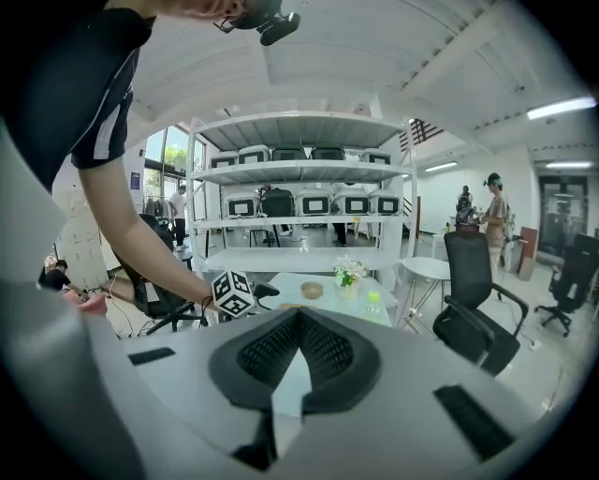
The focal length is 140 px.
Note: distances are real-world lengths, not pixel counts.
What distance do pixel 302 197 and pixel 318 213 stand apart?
19.6cm

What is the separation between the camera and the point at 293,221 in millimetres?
1038

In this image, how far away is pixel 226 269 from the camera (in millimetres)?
1050

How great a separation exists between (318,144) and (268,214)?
2.441 feet

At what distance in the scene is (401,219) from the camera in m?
1.04

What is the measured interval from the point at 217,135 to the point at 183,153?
18.392 ft

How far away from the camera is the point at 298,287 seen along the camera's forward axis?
0.77 m

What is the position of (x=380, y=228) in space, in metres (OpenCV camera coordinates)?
(1.033, -0.121, 1.633)

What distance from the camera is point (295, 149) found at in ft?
3.54

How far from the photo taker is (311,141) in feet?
4.46

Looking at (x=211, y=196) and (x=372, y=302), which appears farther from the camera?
(x=211, y=196)

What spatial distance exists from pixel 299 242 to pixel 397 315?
2.79 metres

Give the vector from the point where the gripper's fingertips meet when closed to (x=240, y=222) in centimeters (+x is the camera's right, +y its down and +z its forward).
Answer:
(-45.2, -17.2, 94.9)

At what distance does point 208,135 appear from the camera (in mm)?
1005

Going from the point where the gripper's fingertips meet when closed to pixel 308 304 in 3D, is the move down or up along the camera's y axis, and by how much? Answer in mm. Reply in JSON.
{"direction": "down", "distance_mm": 255}

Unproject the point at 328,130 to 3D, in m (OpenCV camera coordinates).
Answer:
(0.284, -1.001, 1.119)

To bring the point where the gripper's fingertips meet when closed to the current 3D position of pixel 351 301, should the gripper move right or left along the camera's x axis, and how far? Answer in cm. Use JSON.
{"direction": "right", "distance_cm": 25.8}

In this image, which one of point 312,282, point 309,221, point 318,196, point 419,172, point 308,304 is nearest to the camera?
point 308,304

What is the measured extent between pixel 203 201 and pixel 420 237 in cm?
896.4

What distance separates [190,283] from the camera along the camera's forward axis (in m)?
0.29

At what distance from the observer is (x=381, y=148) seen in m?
1.36

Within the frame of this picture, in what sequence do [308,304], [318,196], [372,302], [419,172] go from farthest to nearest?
[419,172] > [318,196] > [308,304] > [372,302]

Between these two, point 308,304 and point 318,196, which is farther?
point 318,196

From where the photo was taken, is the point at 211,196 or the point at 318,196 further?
the point at 211,196

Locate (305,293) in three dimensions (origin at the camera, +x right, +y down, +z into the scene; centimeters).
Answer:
(3.4, 27.0, 65.2)

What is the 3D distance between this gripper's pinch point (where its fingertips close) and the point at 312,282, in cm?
65.4

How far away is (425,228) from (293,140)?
531.6 cm
